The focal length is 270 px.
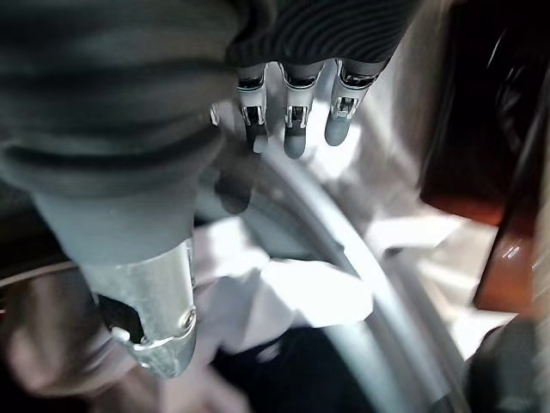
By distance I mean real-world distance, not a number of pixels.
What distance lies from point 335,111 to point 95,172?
0.443 feet

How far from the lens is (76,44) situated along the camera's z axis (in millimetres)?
39

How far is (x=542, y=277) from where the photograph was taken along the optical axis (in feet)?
0.68

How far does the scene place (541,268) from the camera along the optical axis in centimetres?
21.1

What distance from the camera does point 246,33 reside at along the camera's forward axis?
0.210 ft

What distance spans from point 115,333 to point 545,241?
0.984 ft

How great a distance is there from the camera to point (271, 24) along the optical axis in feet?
0.20

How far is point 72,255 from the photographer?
6.6 centimetres

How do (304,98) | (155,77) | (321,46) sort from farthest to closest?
(304,98)
(321,46)
(155,77)

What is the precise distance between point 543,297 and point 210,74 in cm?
26.6

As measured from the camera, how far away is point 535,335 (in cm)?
17.7

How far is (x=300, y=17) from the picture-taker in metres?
0.06

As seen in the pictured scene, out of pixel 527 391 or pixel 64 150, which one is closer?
pixel 64 150

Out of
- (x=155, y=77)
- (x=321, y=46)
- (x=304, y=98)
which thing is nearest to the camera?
(x=155, y=77)

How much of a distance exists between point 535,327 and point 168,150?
0.25 m

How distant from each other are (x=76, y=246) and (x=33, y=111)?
0.03 m

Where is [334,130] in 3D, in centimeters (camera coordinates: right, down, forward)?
(4.4, -5.4, 16.5)

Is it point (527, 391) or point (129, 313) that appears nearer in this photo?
point (129, 313)

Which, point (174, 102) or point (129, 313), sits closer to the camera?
point (174, 102)

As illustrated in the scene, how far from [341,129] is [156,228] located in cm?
13.5

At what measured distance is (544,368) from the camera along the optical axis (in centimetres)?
16.5

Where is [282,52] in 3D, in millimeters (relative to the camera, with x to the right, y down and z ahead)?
(5, -44, 72)

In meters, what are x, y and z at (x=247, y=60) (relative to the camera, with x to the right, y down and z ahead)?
(-0.004, -0.043, 0.074)
